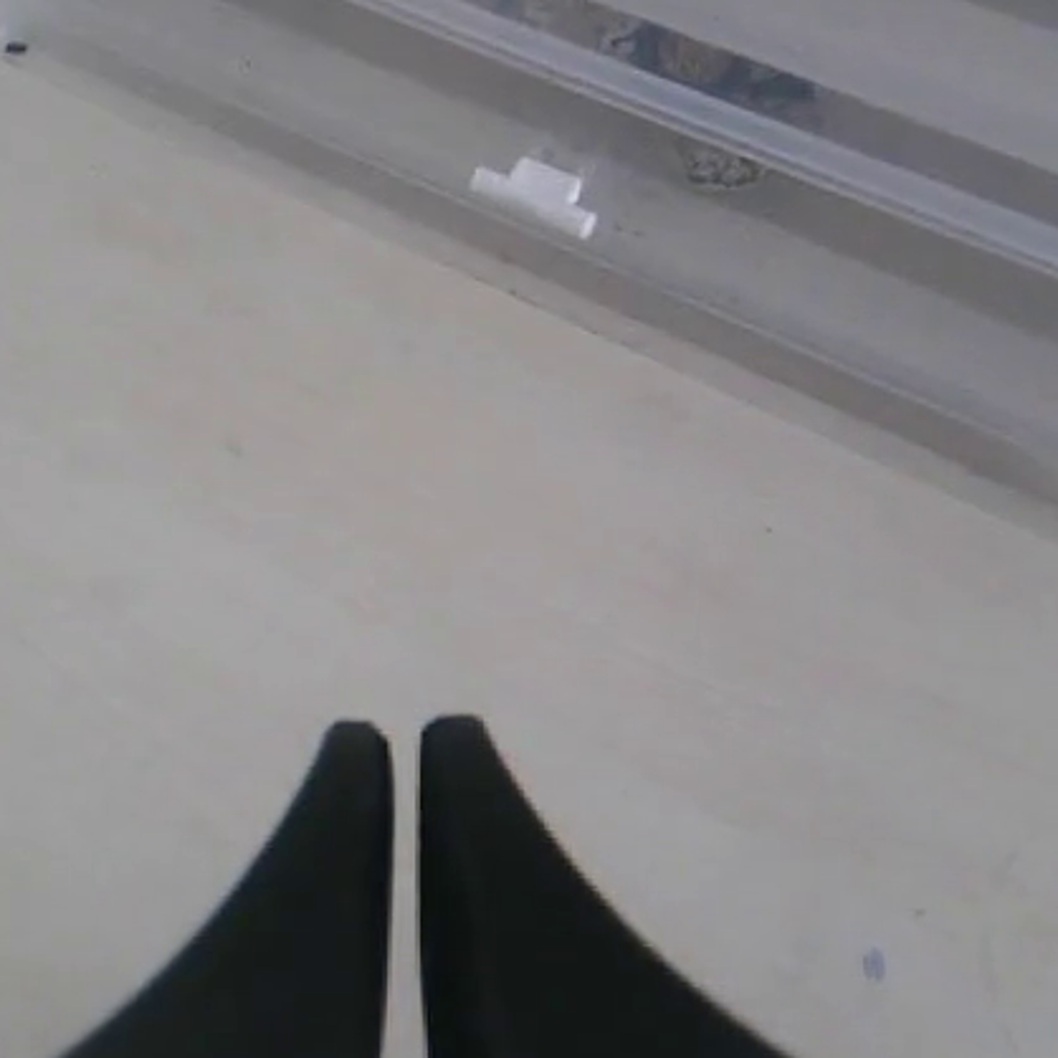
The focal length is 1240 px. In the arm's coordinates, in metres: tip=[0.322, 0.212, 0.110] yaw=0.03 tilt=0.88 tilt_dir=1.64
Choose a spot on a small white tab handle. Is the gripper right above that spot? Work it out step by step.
Small white tab handle: at (535, 191)
Going straight down, the gripper lands at: (416, 990)
Error right in the image ~ 0.025 m
Error up in the image ~ 0.161 m
Image right, in the arm's axes = (cos(yaw), sin(yaw)) = (cos(0.03), sin(0.03)) = (1.000, 0.030)
Image up, in the arm's axes = (-sin(yaw), cos(yaw)) = (-0.030, 1.000)
Move = error right * image right + error up * image up = 0.025 * (1.000, 0.030) + 0.161 * (-0.030, 1.000) = (0.020, 0.162) m
Goal = tip + move = (0.322, 0.212) + (0.020, 0.162) = (0.342, 0.374) m
Distance to move = sqrt(0.020**2 + 0.162**2) = 0.163 m
Lined up (within 0.02 m)? 0.163 >= 0.02, so no
